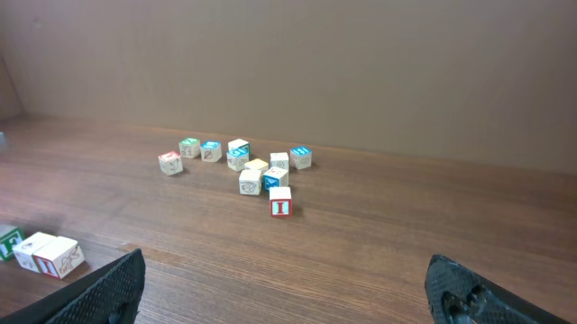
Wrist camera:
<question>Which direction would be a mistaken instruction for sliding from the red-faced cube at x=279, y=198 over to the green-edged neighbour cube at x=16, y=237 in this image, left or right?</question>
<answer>right</answer>
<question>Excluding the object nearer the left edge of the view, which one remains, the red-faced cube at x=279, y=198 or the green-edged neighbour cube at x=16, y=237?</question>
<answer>the red-faced cube</answer>
